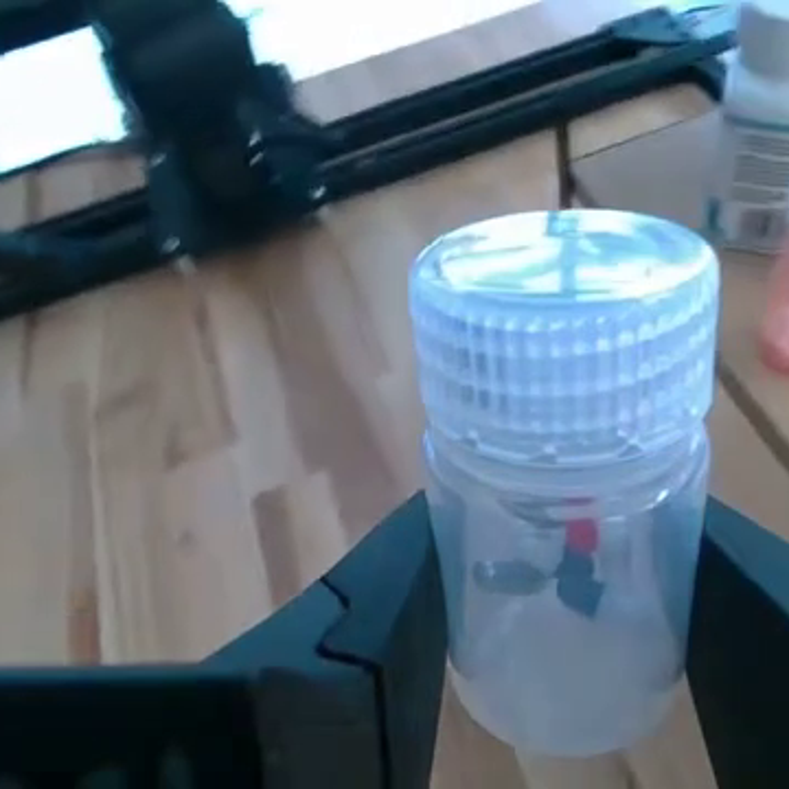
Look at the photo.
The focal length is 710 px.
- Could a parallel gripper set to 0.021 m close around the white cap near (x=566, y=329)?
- no
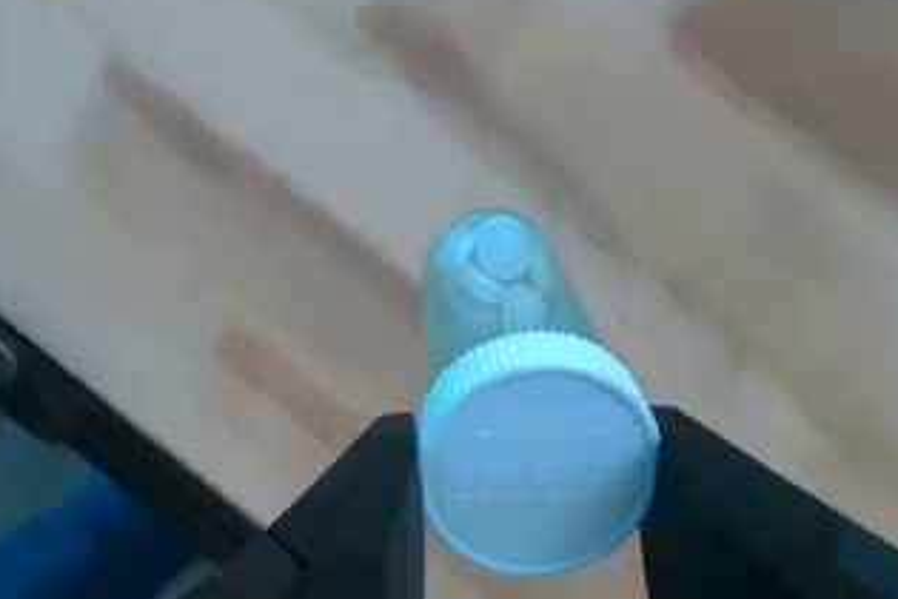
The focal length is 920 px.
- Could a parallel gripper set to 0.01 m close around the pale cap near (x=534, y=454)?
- no
